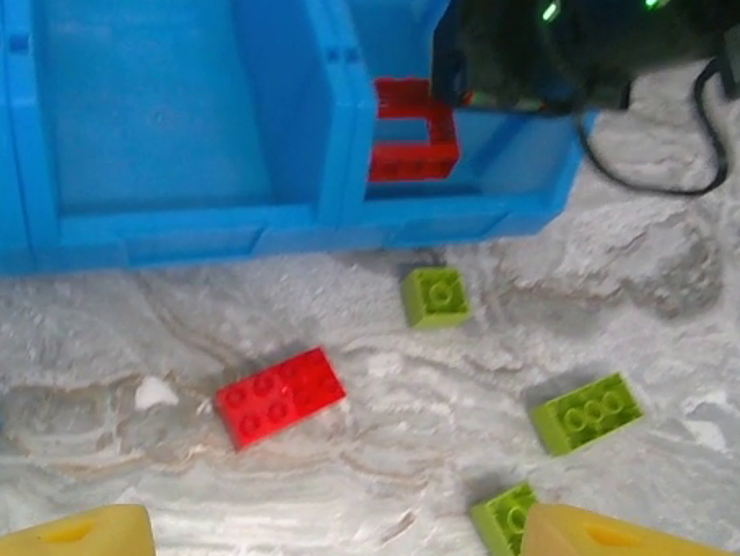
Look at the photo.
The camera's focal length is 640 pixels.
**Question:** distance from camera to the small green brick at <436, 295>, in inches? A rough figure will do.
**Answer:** About 16 inches from the camera.

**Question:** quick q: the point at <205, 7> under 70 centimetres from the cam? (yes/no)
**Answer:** Yes.

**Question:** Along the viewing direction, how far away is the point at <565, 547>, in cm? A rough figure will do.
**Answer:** Somewhere near 8 centimetres.

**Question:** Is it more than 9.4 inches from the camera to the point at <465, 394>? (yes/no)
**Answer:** Yes.

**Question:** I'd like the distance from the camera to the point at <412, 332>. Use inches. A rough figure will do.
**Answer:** Depth: 16 inches.

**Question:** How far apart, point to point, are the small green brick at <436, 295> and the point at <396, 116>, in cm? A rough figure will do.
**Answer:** It comes to 12 centimetres.

